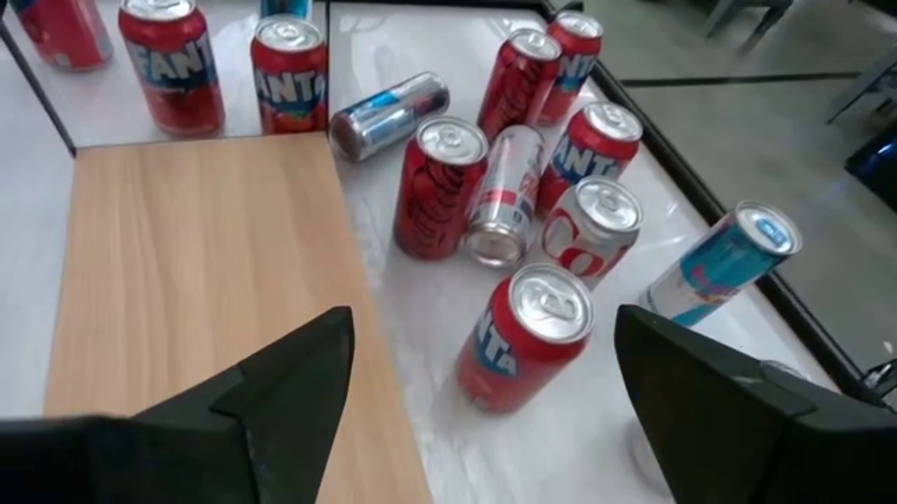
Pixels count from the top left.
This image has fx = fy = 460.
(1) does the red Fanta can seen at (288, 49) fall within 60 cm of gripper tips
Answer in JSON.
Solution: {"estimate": true}
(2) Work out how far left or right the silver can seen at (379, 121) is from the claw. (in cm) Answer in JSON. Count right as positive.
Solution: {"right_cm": -7.9}
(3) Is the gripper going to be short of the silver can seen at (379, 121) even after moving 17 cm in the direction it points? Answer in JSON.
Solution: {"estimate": true}
